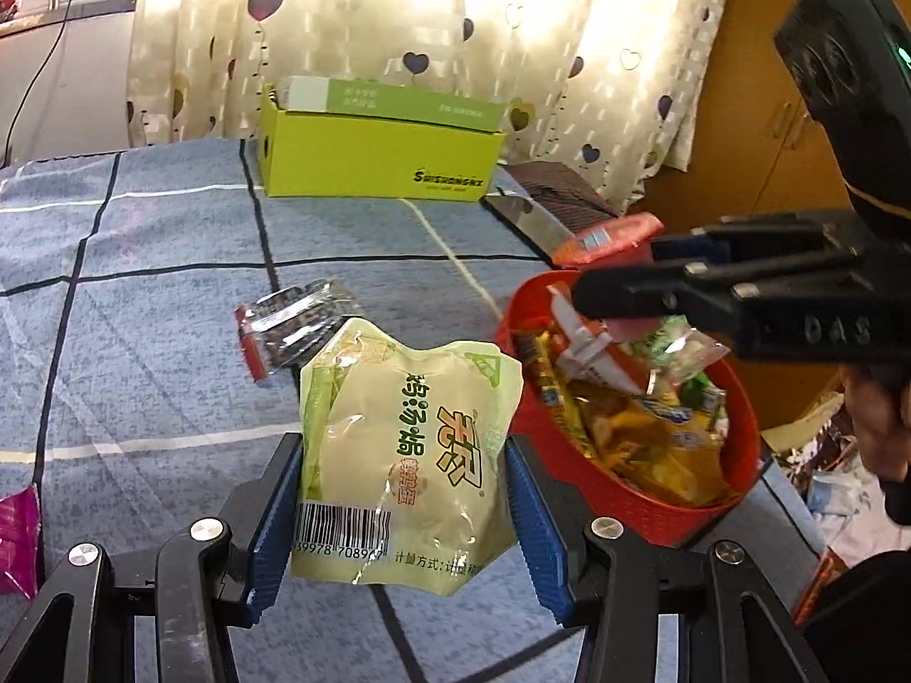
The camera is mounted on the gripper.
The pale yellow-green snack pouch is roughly 0.048 m across.
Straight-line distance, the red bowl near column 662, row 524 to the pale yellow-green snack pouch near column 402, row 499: 0.178 m.
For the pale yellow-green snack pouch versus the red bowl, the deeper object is the red bowl.
